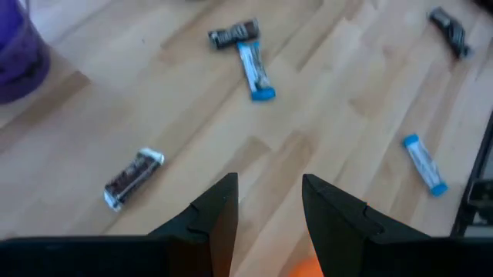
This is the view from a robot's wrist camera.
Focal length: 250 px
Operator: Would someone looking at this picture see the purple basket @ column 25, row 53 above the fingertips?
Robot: yes
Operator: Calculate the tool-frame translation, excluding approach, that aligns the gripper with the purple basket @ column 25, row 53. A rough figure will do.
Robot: left 24 centimetres, then up 5 centimetres
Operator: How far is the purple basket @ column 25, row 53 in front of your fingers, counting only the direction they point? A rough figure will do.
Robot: ~17 centimetres
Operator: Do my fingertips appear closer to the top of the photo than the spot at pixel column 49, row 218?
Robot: yes
